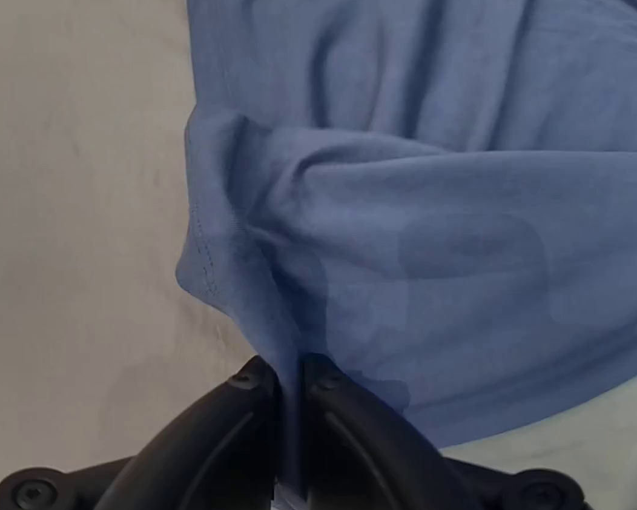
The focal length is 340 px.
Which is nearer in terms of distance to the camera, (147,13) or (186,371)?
(186,371)

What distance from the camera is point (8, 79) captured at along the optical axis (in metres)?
0.170

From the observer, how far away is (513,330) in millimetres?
119

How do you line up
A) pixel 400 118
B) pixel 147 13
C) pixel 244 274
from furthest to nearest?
pixel 147 13, pixel 400 118, pixel 244 274

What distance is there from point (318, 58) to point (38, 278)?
0.180 metres

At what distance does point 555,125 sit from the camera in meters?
0.147

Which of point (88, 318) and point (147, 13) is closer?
point (88, 318)

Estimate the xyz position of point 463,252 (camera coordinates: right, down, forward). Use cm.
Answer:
(5.5, 0.0, 12.5)

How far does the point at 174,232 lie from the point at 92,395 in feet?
0.259

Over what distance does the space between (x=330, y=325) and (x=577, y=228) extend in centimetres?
11.7

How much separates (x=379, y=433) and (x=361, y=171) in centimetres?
9.3

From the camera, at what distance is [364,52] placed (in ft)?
0.522

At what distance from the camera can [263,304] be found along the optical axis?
11.3cm

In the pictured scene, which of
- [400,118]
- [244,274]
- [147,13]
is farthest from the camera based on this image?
[147,13]

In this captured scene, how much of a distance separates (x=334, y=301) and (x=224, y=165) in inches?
2.74

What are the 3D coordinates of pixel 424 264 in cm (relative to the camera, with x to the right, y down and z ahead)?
(3.9, 0.4, 12.5)

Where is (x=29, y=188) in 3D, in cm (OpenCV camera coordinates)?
(-15.8, -3.2, 14.2)

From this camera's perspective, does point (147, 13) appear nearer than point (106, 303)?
No

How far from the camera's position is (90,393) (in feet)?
0.380

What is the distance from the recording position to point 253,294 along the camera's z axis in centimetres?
11.4

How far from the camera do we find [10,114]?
0.158 m

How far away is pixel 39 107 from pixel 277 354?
0.702 feet

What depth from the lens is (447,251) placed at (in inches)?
4.91
